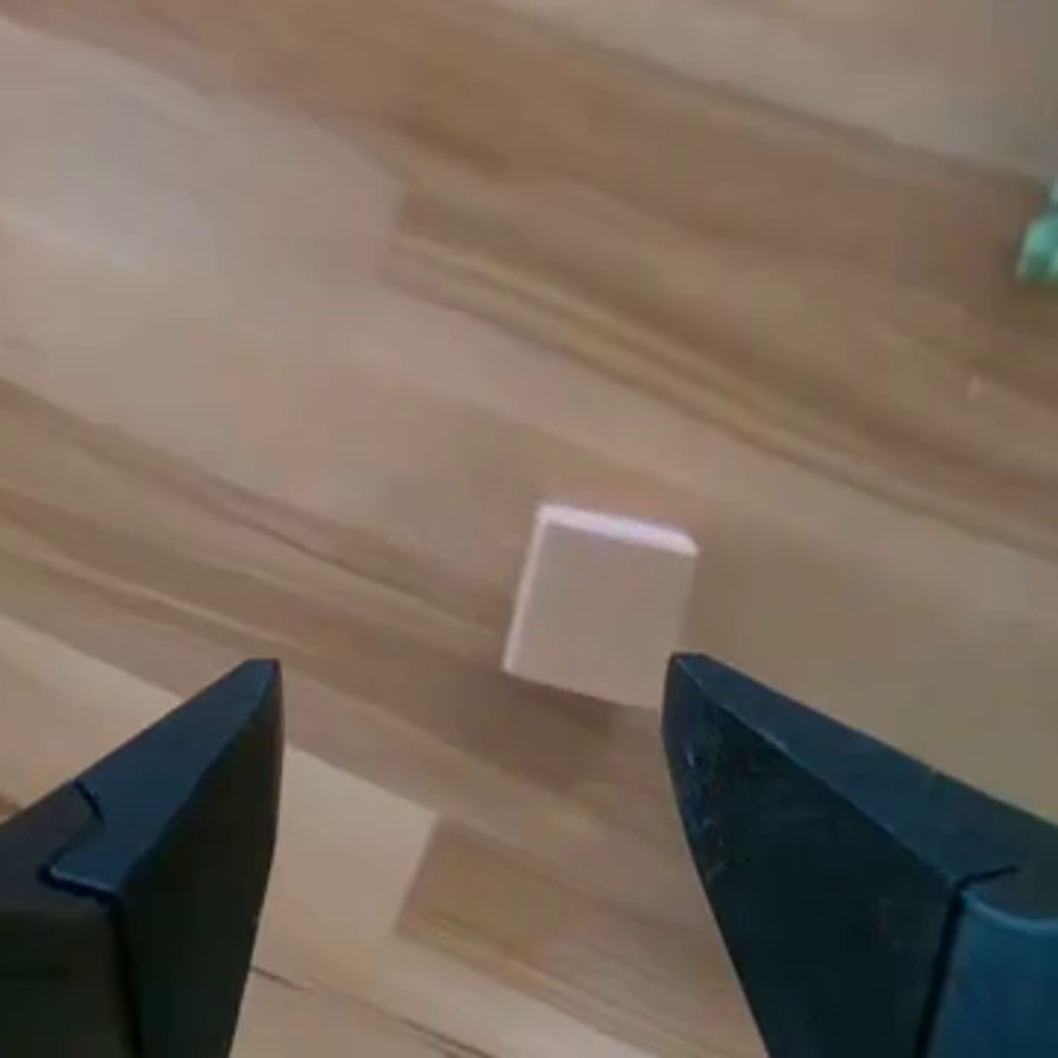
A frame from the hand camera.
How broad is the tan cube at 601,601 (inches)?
1.2in

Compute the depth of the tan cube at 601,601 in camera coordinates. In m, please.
0.176m

